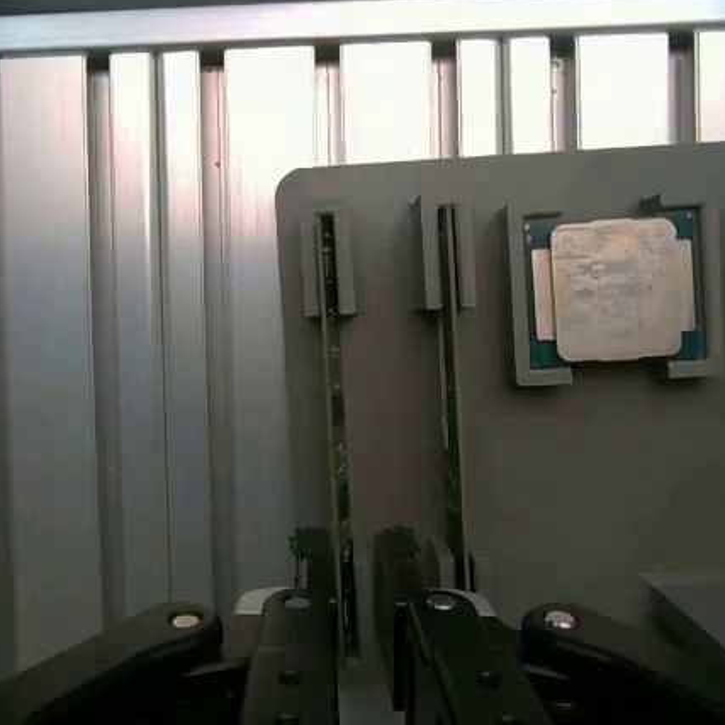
Prompt: Give me the width of the square silver processor, please. (Unit: centimeters)
Response: 4.3

Prompt: Need depth of the square silver processor from the camera. (Unit: centimeters)
Response: 20.4

